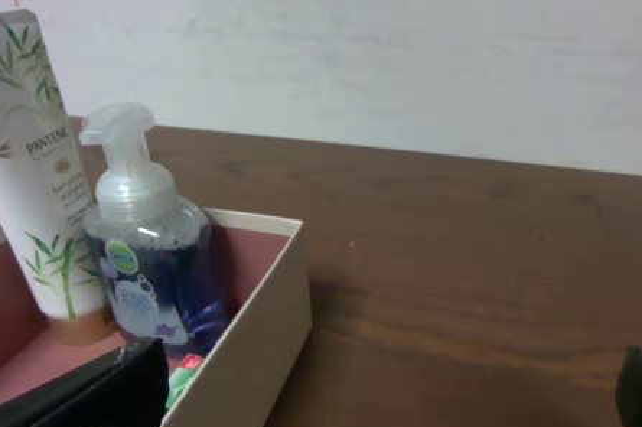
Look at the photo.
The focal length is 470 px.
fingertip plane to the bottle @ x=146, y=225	15.5 cm
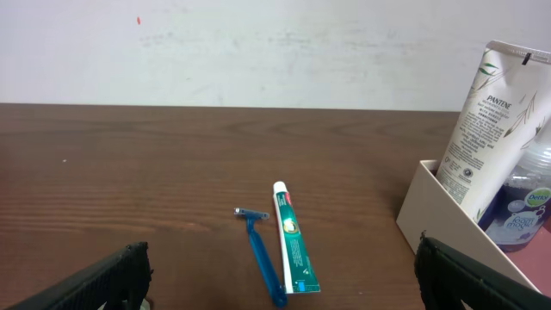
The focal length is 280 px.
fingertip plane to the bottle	14.9 cm
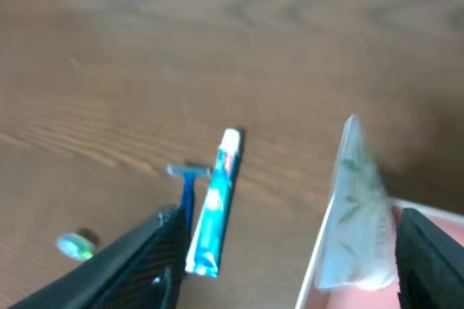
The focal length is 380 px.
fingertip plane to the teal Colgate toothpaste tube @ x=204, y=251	19.9 cm
